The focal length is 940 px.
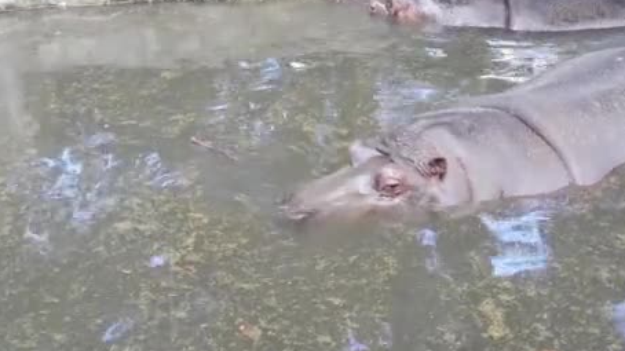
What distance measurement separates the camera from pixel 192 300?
144 inches

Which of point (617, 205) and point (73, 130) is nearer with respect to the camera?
point (617, 205)

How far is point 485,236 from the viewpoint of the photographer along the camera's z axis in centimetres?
404

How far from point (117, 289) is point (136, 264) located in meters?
0.18

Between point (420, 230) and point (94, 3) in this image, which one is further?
point (94, 3)

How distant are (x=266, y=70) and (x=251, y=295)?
8.42 ft

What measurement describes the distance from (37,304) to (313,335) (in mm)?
1082

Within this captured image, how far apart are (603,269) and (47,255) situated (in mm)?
2302

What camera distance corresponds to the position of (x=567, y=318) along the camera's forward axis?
3.52m

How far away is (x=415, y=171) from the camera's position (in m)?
4.28

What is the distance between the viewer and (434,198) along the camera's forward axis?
14.0 feet

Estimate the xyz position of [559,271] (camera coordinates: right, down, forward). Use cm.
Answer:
(100, 39, 380)

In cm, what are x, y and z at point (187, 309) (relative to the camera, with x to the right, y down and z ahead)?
(-47, 51, 361)

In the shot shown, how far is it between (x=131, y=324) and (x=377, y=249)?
42.1 inches

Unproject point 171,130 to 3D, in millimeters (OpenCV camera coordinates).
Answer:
(-762, -246, 5119)

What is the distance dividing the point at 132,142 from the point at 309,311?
5.98ft

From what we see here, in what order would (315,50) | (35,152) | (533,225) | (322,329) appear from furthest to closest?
1. (315,50)
2. (35,152)
3. (533,225)
4. (322,329)

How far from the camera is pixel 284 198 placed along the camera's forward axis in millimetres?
4338

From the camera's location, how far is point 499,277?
377 cm

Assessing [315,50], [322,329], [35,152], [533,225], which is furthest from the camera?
[315,50]

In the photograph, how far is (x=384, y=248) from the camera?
3981 millimetres

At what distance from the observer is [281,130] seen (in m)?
5.08

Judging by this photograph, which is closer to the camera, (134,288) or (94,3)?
(134,288)
